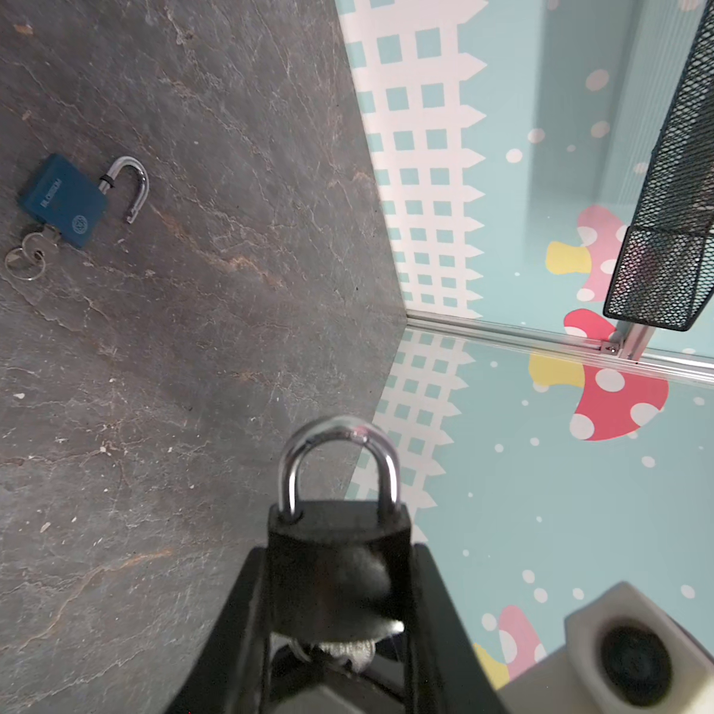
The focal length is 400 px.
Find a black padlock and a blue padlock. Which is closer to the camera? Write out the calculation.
Black padlock: pixel (338, 569), depth ≈ 8.2 cm
Blue padlock: pixel (64, 199), depth ≈ 22.9 cm
Compare the depths: 8.2 < 22.9
Closer: black padlock
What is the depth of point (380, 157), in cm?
64.5
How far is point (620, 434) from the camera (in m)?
0.71
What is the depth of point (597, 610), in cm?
13.4
